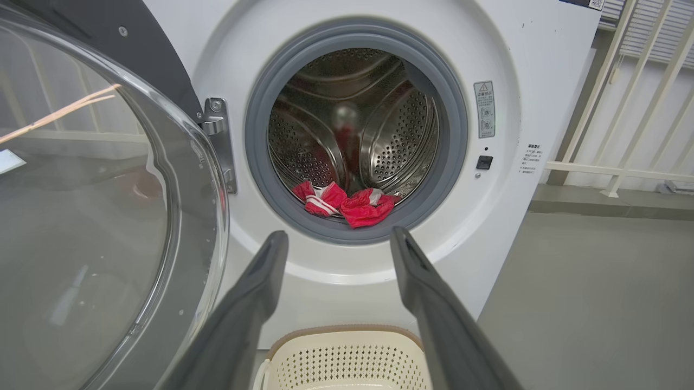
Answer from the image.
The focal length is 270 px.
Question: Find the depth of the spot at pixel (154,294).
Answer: 0.265 meters

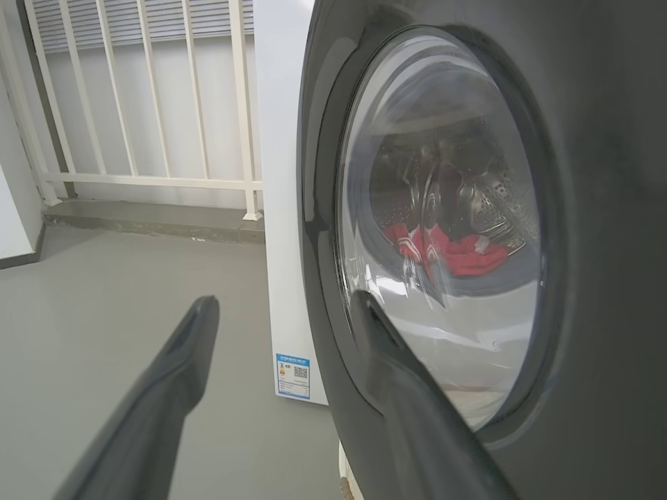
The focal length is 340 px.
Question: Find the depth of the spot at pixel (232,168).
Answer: 1.221 meters

